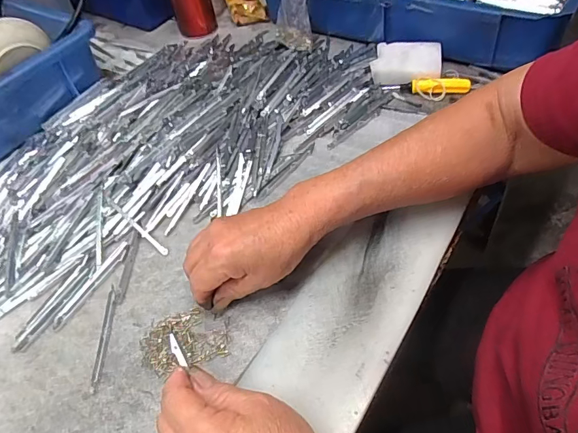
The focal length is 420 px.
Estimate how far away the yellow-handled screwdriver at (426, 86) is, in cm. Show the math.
Edge pixels: (382, 88), (472, 85)
Physical size across the line of sight: about 10.9 cm
Size in pixels = sqrt((472 - 382)^2 + (88 - 85)^2) = 90 px
Distance = focal length * physical size / size in pixels = 420 * 10.9 / 90 = 50.9 cm
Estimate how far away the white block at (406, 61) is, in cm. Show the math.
Edge pixels: (369, 64), (442, 63)
Physical size across the line of sight: about 9.1 cm
Size in pixels = sqrt((442 - 369)^2 + (64 - 63)^2) = 73 px
Distance = focal length * physical size / size in pixels = 420 * 9.1 / 73 = 52.4 cm
